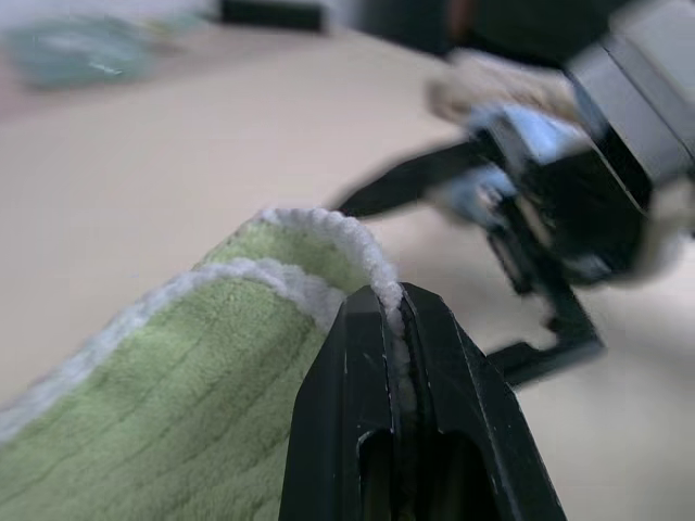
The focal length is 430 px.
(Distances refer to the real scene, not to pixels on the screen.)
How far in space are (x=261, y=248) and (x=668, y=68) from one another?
0.367 feet

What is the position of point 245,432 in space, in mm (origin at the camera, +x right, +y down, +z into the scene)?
(-24, 41, 102)

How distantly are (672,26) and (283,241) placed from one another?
111mm

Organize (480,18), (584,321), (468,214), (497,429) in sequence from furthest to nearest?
(480,18), (468,214), (584,321), (497,429)

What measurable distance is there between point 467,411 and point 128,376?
0.299 ft

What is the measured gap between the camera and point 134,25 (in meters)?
0.47

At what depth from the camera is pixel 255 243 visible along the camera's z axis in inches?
4.95

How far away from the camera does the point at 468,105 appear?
469mm

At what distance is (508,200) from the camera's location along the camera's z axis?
0.648 ft

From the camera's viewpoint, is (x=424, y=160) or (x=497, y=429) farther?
(x=424, y=160)

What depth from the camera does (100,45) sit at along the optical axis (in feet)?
1.43

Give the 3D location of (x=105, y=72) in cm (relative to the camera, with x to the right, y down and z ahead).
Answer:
(-23.7, -18.8, 41.6)

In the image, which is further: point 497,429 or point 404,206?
point 404,206

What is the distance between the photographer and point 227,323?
11.4 cm

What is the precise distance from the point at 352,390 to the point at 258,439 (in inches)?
1.96

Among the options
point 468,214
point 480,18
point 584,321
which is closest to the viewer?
point 584,321

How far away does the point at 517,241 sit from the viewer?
0.618ft

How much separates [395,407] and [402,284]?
3.0 cm

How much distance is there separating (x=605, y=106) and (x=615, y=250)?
65 mm

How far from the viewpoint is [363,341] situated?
7.0 centimetres

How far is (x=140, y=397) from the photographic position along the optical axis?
0.359 feet

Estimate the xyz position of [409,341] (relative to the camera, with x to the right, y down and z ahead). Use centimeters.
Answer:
(1.1, 1.3, 7.4)

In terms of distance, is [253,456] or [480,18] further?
[480,18]
